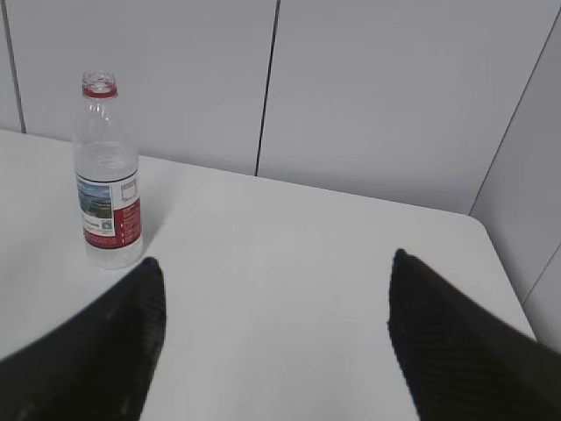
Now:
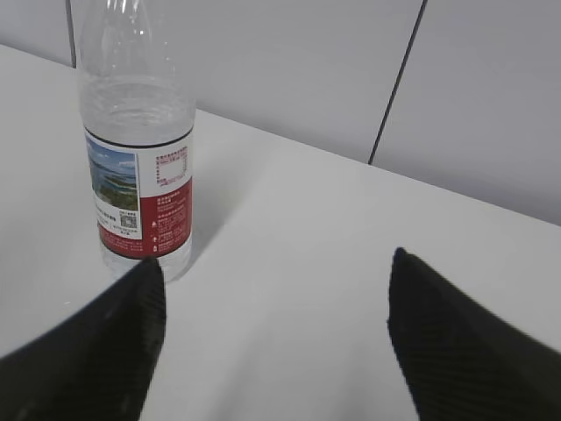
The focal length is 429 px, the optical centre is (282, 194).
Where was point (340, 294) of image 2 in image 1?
[240, 255]
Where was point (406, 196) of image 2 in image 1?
[281, 194]
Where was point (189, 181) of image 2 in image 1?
[139, 198]
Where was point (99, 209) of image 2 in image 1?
[87, 221]
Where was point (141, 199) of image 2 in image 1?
[114, 211]
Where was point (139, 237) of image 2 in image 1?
[113, 234]
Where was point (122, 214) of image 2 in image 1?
[103, 221]
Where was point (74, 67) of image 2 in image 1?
[20, 130]
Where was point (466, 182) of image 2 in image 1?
[321, 180]
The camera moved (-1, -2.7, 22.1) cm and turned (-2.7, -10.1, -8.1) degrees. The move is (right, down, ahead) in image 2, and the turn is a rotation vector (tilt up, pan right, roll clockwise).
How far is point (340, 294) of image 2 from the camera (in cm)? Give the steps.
Same point in image 1: (240, 255)
Lens distortion: small
Corrected for the turn = (240, 255) rotated by (2.7, 10.1, 8.1) degrees = (309, 233)
Parallax in y = 233 - 294 = -61 px
Pixels from centre = 233 - 194 = 39 px
Depth = (focal length · move down - pixels from centre · move ahead) / parallax = (429 · (-2.7) - 39 · 22.1) / (-61) = (-1158.3 - 861.9) / (-61) = -2020.2 / (-61) = 33.1 cm
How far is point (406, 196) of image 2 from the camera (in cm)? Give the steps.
Same point in image 1: (281, 194)
Lens distortion: small
Corrected for the turn = (281, 194) rotated by (2.7, 10.1, 8.1) degrees = (359, 179)
Parallax in x = 359 - 406 = -47 px
Pixels from centre = 359 - 282 = 77 px
Depth = (focal length · move right - pixels from centre · move ahead) / parallax = (429 · (-1) - 77 · 22.1) / (-47) = (-429 - 1701.7) / (-47) = -2130.7 / (-47) = 45.3 cm
